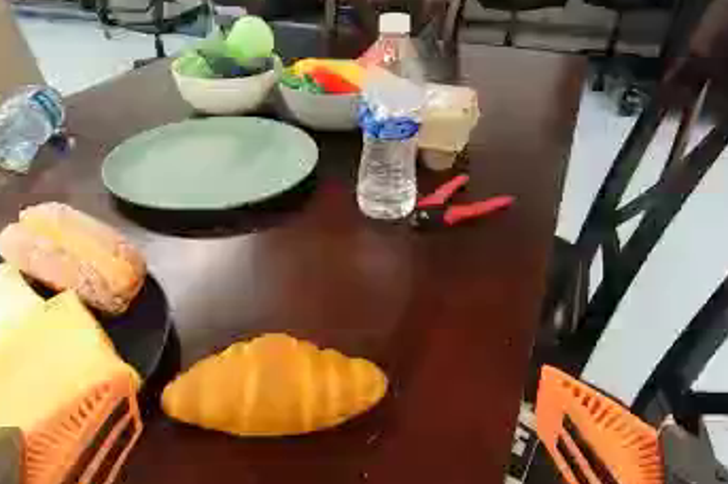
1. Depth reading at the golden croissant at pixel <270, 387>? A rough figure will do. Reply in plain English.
Roughly 12 inches.
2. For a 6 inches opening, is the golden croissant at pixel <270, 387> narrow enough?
Yes.
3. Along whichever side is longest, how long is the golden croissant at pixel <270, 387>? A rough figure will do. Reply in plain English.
5 inches or so.
